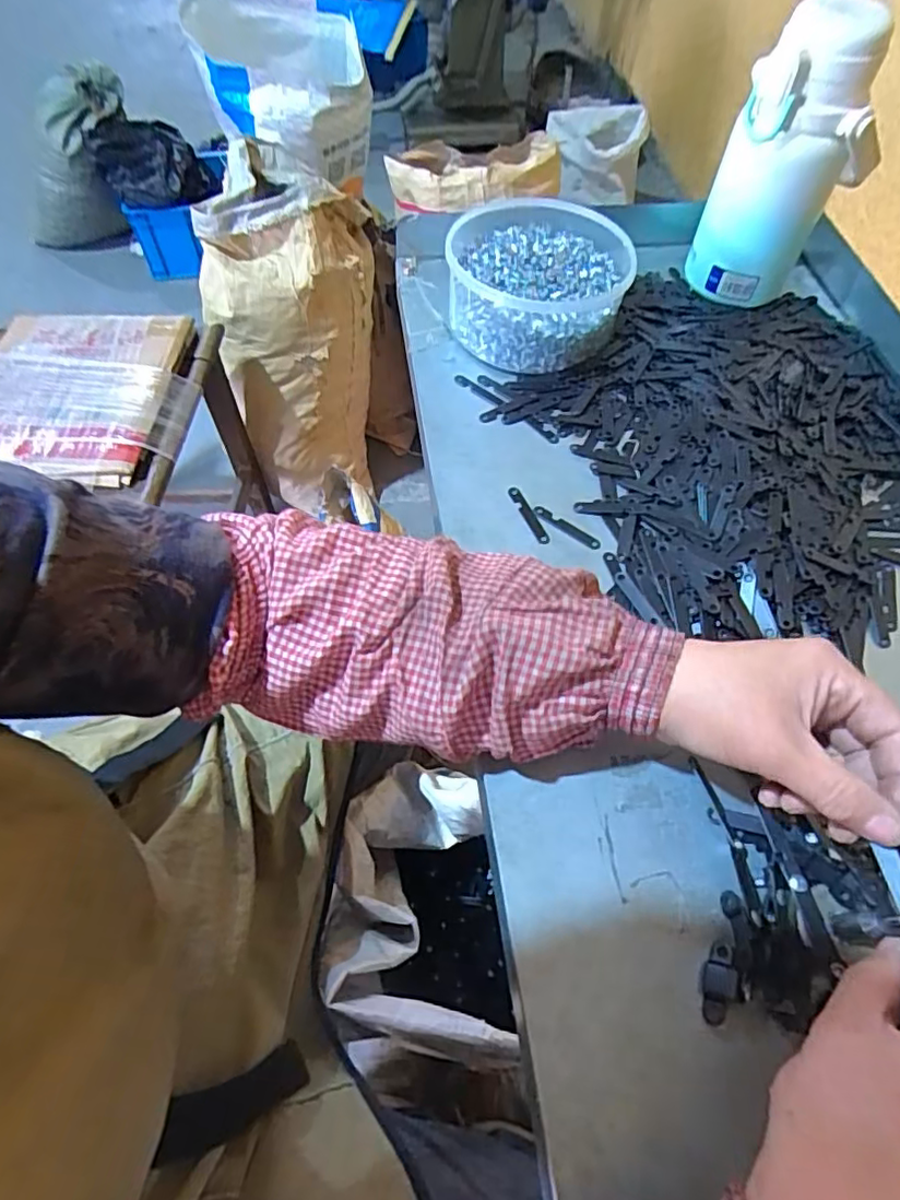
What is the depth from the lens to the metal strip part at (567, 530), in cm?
43.6
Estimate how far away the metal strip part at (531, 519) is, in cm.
43.8
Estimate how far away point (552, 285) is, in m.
0.491
